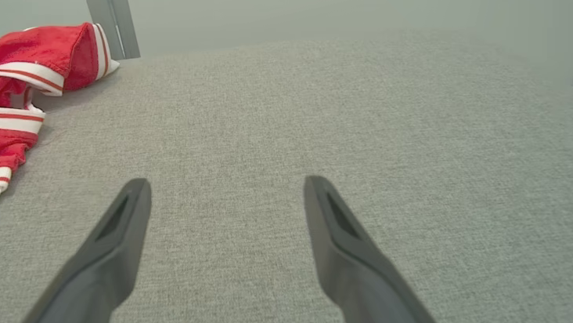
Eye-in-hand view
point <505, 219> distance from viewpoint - 0.237 m
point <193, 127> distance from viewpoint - 0.291 m
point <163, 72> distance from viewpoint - 0.379 m
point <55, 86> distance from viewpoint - 0.300 m
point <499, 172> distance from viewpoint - 0.269 m
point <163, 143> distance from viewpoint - 0.273 m
